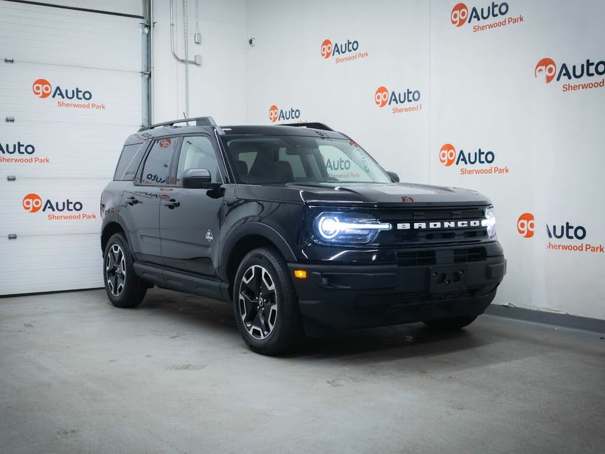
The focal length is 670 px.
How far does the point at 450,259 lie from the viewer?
5074 mm

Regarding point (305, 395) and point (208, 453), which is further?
point (305, 395)

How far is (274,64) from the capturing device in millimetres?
10734

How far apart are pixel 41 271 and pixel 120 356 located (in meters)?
4.35

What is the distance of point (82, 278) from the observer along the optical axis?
30.9ft

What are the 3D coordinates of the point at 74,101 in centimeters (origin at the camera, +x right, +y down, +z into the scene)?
(-316, -174, 930)

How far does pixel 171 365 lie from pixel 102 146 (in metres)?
5.32

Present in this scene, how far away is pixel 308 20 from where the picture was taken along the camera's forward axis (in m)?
10.1

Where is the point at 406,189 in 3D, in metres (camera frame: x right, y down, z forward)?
(0.84, -0.30, 5.43)

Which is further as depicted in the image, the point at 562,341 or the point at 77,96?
the point at 77,96

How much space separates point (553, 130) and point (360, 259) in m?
3.03

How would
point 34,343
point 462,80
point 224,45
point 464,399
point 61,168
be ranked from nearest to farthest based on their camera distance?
point 464,399 → point 34,343 → point 462,80 → point 61,168 → point 224,45

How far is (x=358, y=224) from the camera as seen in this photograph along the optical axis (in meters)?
4.81

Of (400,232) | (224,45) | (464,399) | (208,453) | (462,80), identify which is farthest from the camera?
(224,45)

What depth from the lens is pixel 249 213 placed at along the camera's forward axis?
17.6 ft

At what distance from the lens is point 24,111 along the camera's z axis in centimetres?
895

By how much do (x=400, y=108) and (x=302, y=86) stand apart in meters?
2.34

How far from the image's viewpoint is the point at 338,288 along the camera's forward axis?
472 centimetres

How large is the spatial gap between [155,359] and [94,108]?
210 inches

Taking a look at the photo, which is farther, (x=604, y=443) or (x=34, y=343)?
(x=34, y=343)

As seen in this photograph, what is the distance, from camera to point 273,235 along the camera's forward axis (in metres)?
5.07

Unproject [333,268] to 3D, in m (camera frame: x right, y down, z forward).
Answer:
(0.22, 0.29, 4.75)

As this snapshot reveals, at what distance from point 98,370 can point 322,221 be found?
1.97 m
